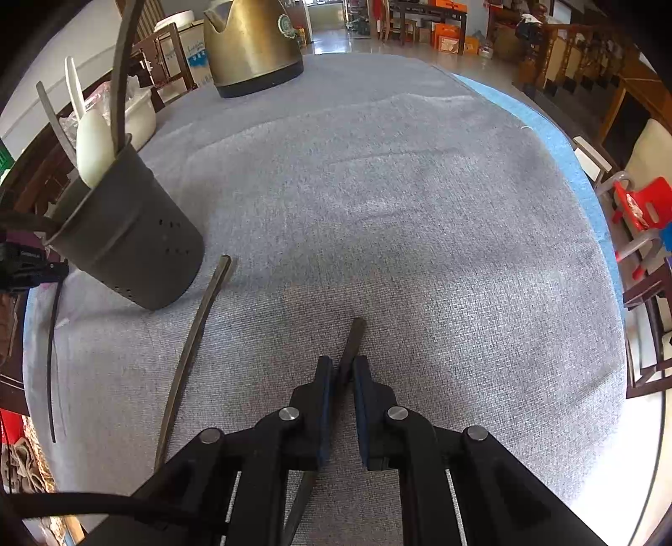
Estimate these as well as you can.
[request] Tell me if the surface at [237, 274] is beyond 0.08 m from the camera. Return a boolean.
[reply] true
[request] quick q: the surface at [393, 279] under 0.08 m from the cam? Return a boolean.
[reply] false
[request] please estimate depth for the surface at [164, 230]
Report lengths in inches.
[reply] 4.8 in
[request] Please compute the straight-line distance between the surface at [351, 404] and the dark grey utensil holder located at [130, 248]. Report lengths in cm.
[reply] 14.6 cm
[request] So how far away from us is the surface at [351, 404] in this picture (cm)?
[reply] 12.2 cm
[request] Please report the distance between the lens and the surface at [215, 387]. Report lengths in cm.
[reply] 13.2 cm
